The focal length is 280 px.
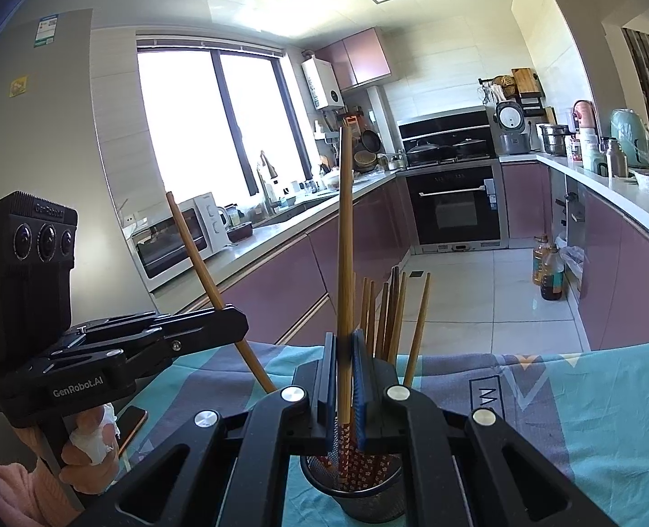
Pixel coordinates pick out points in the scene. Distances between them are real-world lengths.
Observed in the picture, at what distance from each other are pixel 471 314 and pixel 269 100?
7.196 feet

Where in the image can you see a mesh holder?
[370,491]

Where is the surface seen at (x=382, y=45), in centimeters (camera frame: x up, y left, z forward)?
(201.7, -48.9, 194.2)

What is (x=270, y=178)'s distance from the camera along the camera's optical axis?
4.857 feet

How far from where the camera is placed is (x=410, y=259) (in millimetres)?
2364

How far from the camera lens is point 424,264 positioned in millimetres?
2194

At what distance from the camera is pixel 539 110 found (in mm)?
1630

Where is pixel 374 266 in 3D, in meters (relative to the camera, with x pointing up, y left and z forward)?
(-0.020, -0.325, 1.780)

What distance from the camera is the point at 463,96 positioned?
6.614 ft

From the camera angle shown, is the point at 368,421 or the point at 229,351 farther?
the point at 229,351

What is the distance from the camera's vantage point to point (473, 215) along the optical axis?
2.01 metres

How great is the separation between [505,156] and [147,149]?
2.33 m

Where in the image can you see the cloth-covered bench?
(612, 412)

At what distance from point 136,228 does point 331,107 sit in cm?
213.0

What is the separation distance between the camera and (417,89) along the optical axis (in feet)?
7.22

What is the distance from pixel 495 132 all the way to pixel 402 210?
45.73 inches

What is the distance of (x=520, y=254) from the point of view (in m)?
1.81

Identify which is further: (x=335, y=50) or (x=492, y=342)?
(x=335, y=50)

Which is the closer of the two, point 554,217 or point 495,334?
point 495,334
